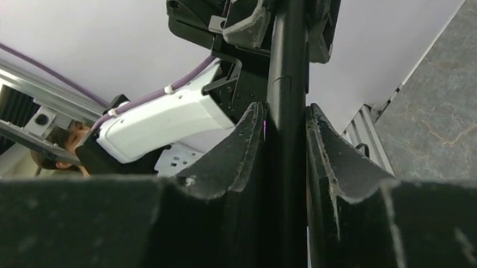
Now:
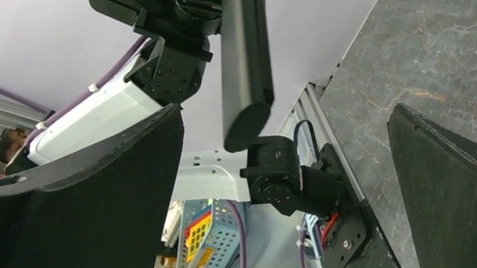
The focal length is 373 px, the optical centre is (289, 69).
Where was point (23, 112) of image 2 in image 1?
[88, 106]
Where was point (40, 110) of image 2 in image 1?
[103, 105]
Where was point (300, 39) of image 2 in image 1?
[359, 60]
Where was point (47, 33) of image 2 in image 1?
[119, 34]
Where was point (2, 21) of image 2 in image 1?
[81, 20]
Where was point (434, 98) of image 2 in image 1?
out of view
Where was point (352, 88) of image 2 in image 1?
[413, 116]
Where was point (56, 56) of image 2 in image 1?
[124, 56]
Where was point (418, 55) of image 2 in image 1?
out of view
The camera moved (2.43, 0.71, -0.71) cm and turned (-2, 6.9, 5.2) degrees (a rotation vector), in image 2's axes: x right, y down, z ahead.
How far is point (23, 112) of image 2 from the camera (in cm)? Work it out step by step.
Match in image 1: (88, 106)
Lens distortion: small
Corrected for the turn = (88, 106) rotated by (2, -6.9, -5.2) degrees = (31, 117)
Shift in x = 31 - 23 = 8 px, too small to triangulate
Depth by eye ≈ 71.8 cm
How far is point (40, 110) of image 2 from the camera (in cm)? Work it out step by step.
Match in image 1: (103, 105)
Lens distortion: small
Corrected for the turn = (103, 105) rotated by (2, -6.9, -5.2) degrees = (48, 114)
Shift in x = 48 - 40 = 8 px, too small to triangulate
Depth by eye ≈ 73.9 cm
